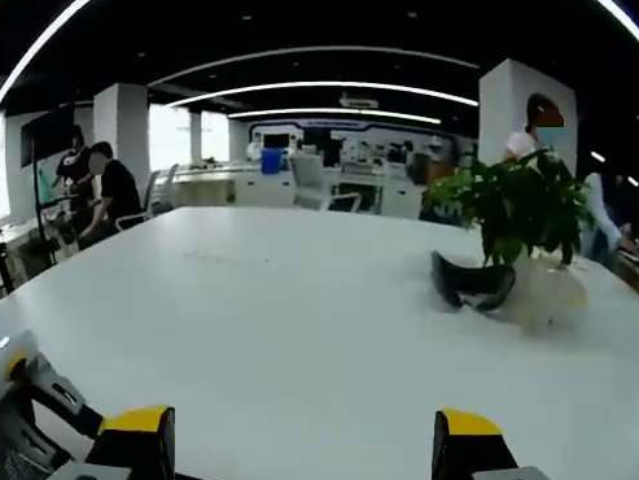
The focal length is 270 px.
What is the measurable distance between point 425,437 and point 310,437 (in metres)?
0.12

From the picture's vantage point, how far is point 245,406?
237 mm

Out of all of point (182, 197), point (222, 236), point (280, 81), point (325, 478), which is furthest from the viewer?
point (280, 81)

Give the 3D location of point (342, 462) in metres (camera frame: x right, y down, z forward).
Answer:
(0.024, 0.192, 0.181)

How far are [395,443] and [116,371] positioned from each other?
344mm

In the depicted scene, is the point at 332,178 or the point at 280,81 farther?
the point at 280,81

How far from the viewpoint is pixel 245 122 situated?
5.12m

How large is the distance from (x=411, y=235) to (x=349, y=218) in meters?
0.27

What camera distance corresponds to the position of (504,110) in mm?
2183

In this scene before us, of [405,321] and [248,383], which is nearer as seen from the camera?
[248,383]

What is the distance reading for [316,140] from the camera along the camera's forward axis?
4.79 m

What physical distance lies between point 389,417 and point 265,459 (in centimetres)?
13.3

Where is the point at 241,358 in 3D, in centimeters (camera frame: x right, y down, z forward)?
(-9.7, 14.7, 30.9)

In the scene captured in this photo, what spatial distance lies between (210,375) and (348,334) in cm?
19.6

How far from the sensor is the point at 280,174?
294.9cm

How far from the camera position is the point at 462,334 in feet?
1.21

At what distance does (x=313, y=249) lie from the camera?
2.288ft

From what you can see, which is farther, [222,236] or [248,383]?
[222,236]

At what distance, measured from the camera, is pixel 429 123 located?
4654 mm

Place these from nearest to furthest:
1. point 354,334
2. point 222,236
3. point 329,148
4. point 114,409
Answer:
point 114,409, point 354,334, point 222,236, point 329,148

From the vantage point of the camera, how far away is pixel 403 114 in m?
4.72

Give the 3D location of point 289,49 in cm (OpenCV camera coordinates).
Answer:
(-33.4, -255.0, 298.0)

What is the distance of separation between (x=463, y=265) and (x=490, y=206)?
0.24 meters
